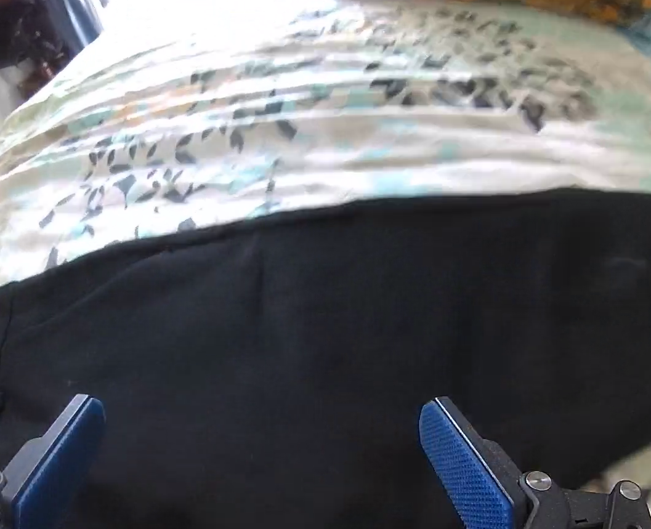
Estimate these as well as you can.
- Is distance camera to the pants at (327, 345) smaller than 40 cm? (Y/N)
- Y
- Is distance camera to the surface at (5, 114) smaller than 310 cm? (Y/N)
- Y
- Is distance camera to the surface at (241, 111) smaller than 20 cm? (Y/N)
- N
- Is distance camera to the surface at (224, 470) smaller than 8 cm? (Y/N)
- N
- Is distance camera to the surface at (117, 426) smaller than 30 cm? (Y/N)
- Y
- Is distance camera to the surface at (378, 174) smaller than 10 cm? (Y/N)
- N
